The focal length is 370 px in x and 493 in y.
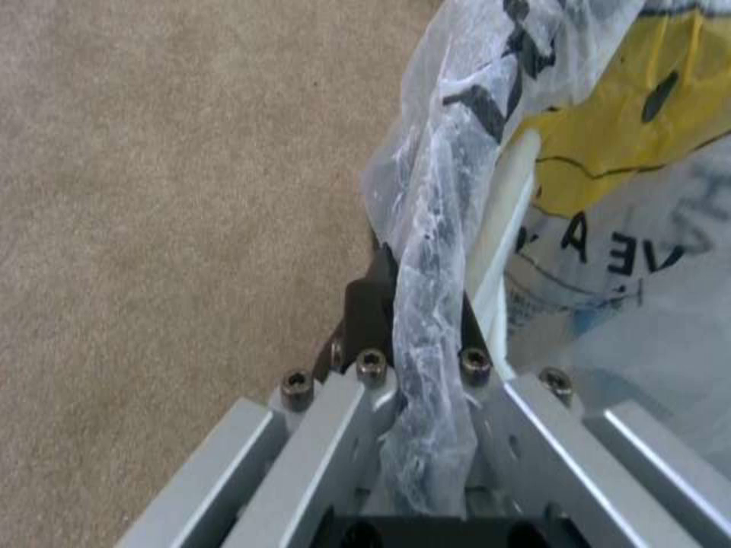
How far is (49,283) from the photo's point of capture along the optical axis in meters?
0.35

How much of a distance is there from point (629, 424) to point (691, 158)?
12.8 centimetres

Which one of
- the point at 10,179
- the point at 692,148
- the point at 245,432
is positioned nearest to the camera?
the point at 245,432

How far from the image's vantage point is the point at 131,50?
0.47 meters

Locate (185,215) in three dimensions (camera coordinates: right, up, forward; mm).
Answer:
(-203, 51, 411)

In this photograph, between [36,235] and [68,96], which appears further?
[68,96]

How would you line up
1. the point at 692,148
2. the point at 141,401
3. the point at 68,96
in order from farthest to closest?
the point at 68,96 > the point at 141,401 > the point at 692,148

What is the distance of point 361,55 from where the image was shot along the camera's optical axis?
568 mm

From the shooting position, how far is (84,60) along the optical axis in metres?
0.45

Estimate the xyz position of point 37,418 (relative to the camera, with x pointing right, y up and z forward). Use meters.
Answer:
(-0.285, -0.092, 0.315)

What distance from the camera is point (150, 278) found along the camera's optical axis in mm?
378

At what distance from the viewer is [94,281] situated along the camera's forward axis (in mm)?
364

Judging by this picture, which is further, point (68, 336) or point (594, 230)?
point (68, 336)

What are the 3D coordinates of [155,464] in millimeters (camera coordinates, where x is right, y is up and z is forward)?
(-187, -124, 323)

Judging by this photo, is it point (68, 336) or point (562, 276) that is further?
point (68, 336)

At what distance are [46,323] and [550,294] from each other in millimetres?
429

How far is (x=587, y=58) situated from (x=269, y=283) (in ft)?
1.15

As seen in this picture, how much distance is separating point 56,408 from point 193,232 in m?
0.17

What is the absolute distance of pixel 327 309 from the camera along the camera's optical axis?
411mm

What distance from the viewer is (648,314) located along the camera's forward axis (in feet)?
0.63

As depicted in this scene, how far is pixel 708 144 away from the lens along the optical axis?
0.487ft

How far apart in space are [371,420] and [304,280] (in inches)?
13.18

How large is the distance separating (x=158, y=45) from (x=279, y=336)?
1.140 ft
